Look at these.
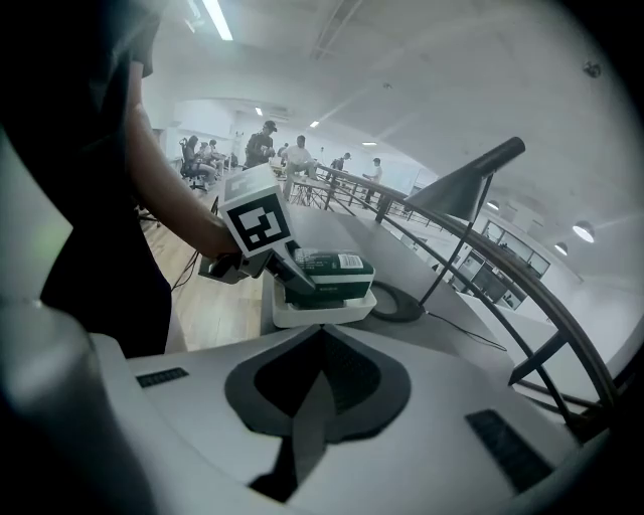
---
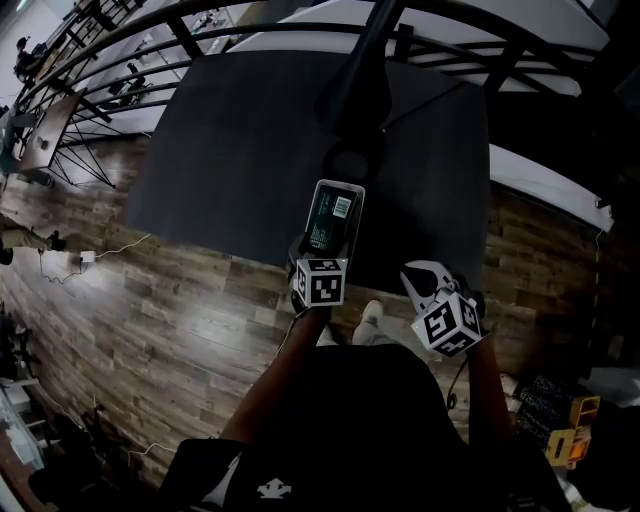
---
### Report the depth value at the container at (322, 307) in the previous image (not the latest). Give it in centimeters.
29.5

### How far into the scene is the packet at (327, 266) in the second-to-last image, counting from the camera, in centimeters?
25.3

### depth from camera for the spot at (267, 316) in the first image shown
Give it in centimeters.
29.0

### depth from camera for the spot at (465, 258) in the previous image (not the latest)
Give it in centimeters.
504.4

